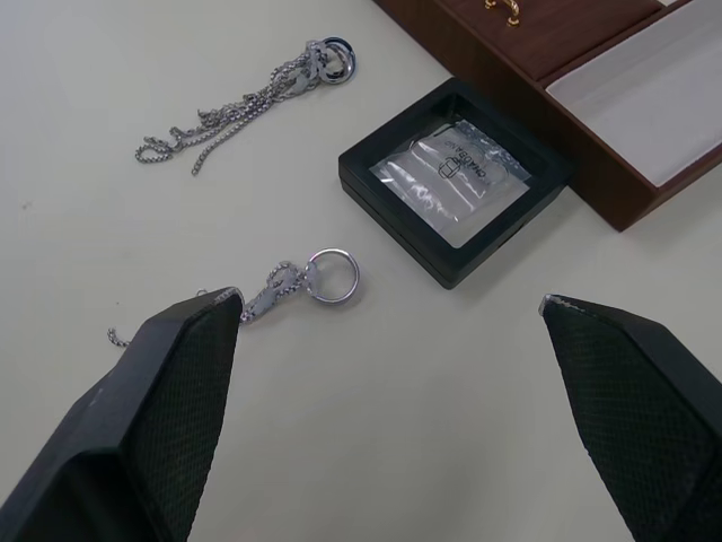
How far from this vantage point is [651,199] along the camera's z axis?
16.1 cm

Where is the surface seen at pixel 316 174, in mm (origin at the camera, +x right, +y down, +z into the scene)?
(-20, -43, 199)

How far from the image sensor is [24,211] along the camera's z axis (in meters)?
0.197

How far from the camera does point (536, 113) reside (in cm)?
18.5

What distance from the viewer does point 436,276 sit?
0.569ft

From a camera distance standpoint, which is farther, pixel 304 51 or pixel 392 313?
pixel 304 51

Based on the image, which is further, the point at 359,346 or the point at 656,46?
the point at 656,46

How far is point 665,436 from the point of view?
64 millimetres

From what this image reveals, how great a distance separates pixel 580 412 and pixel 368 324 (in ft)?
0.301

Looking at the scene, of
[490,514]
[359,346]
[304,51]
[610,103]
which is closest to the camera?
[490,514]

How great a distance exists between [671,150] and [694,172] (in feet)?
0.098

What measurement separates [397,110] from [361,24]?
63 mm

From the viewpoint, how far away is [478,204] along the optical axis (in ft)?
0.590

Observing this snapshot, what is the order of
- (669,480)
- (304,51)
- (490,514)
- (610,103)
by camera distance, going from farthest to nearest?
(304,51), (610,103), (490,514), (669,480)

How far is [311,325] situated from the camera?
169 mm

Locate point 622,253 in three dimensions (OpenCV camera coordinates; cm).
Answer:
(10.7, -0.7, 17.8)

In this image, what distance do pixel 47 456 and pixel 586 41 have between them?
0.231m

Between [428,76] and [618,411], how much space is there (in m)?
0.190

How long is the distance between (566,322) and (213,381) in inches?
2.85

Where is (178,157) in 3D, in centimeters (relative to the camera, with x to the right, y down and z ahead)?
(-8.5, -5.3, 20.5)

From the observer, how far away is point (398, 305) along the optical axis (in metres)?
0.172

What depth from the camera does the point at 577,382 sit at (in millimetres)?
89

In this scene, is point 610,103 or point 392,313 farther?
point 610,103
